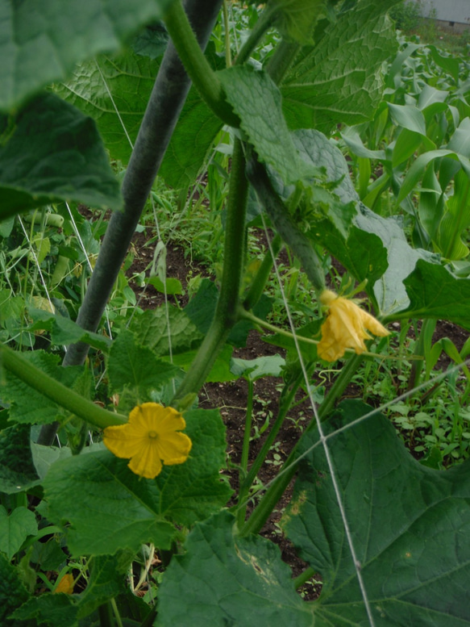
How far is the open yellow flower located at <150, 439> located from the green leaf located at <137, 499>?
6.1 centimetres
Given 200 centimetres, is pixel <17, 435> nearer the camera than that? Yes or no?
yes
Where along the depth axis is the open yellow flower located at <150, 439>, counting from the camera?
54.4 centimetres
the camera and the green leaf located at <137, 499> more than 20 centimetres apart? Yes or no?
yes
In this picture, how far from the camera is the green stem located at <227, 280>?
59.5 centimetres
